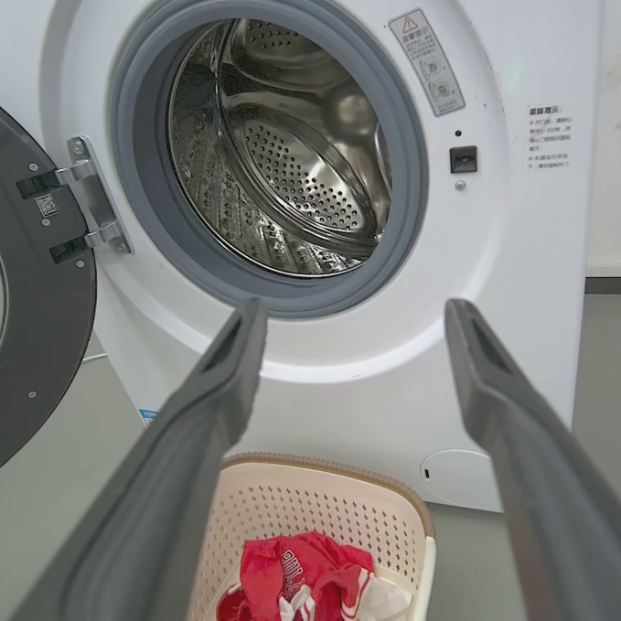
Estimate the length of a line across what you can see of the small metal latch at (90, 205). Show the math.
Physical size: about 11.2 cm
Edges: (67, 147), (106, 243)
Size in pixels = sqrt((106 - 67)^2 + (243 - 147)^2) = 104 px
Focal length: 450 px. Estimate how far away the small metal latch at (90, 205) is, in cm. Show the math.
Depth = focal length * physical size / size in pixels = 450 * 11.2 / 104 = 48.5 cm
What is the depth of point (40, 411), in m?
0.497
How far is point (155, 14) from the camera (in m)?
0.398
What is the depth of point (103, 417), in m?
0.930
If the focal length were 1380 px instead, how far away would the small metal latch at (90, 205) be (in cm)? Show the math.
Depth = focal length * physical size / size in pixels = 1380 * 11.2 / 104 = 148.6 cm
